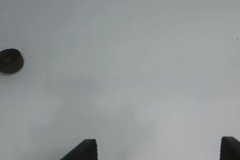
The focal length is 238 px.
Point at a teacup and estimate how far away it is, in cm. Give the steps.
Location: (10, 61)
Edges: (11, 48), (11, 74)
Span in the image = 74 − 48 = 26 px
Real span ≈ 4.7 cm
Depth = focal length × real span / span in the image = 238 × 4.7 / 26 = 43.0 cm
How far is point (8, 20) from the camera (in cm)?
52.2
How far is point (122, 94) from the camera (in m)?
0.417
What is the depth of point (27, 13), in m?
0.540
